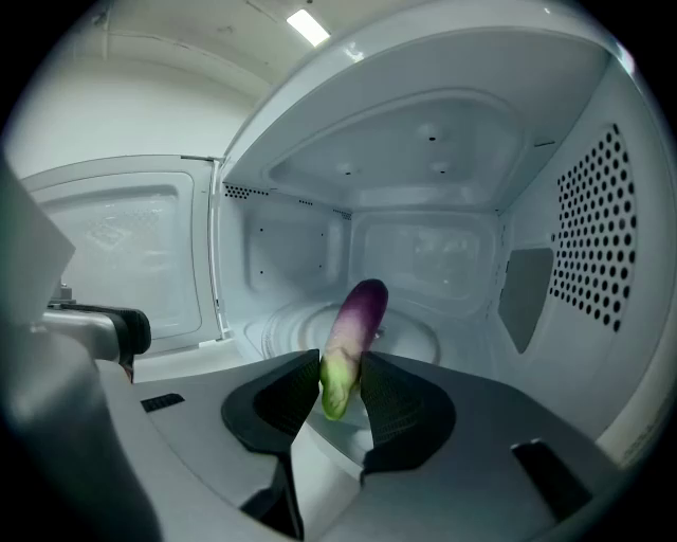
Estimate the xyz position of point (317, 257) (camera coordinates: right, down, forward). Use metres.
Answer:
(-0.044, -0.030, 0.322)

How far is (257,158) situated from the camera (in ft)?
0.348

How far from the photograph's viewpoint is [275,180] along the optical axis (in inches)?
6.61

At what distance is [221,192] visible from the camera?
0.152 metres

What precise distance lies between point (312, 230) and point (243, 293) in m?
0.164

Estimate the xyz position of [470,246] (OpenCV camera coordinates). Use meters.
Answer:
(0.208, -0.042, 0.211)

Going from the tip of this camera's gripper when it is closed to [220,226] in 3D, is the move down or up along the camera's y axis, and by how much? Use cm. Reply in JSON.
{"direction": "up", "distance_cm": 10.9}

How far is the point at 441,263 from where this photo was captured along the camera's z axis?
0.244 meters

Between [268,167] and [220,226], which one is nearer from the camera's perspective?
[268,167]

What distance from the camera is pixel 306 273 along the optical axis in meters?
0.303

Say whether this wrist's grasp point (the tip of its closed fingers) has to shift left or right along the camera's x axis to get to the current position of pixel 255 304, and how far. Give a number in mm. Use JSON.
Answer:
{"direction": "left", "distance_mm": 117}

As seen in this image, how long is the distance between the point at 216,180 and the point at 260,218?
0.077 meters

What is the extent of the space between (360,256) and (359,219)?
0.082 m

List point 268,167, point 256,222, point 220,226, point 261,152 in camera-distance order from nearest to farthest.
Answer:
1. point 261,152
2. point 268,167
3. point 220,226
4. point 256,222

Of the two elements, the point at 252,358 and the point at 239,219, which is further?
the point at 239,219

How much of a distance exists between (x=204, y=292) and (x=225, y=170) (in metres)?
0.148

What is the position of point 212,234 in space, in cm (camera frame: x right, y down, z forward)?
(-15.4, -4.6, 16.1)

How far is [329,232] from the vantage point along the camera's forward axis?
12.88 inches

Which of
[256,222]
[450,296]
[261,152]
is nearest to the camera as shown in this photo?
[261,152]

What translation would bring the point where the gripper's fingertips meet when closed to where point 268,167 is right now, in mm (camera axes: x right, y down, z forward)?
(-60, -151, 20)

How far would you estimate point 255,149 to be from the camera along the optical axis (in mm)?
93

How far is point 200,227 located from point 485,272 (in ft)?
1.296

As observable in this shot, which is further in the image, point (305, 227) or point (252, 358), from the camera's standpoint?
point (305, 227)

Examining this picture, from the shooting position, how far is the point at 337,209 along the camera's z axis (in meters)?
0.306

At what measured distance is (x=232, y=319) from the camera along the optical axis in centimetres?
19.0

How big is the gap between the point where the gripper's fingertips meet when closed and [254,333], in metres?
0.114

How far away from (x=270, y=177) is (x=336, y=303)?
0.212 m
